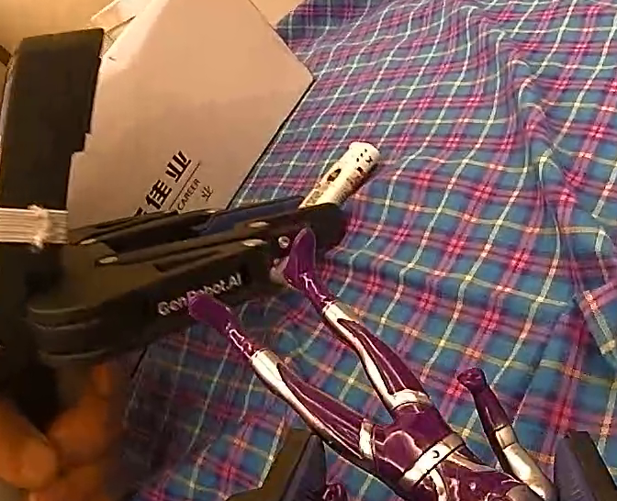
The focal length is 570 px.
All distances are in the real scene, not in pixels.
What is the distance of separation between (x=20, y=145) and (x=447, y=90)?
0.208 metres

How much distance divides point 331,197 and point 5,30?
532.0cm

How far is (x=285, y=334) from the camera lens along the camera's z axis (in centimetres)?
24.2

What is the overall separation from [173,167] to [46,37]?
162mm

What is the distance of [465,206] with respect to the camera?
0.227m

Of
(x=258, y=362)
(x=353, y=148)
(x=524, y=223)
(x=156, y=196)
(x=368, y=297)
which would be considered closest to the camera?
(x=258, y=362)

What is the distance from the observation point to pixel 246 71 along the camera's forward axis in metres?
0.338

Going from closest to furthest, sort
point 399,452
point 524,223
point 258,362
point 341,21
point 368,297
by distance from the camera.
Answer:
point 399,452 < point 258,362 < point 524,223 < point 368,297 < point 341,21

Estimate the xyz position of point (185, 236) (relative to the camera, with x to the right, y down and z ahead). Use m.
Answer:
(-0.057, -0.007, 0.260)

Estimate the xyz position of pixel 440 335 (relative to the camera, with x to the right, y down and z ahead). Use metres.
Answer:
(0.048, 0.031, 0.202)

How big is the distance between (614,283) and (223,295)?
0.408 feet

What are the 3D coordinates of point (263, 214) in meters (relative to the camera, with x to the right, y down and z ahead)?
(-0.022, -0.017, 0.265)

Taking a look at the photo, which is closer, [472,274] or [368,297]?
[472,274]

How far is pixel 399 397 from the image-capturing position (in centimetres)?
11.9

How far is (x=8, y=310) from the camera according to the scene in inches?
6.18

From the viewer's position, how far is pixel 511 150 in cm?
22.8

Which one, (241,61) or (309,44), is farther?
(309,44)

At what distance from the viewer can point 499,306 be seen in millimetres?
191

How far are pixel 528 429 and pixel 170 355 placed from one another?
210mm

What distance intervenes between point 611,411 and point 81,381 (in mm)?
172

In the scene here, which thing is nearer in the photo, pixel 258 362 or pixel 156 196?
pixel 258 362

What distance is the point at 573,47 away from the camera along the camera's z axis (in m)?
0.241

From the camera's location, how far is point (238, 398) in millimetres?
253
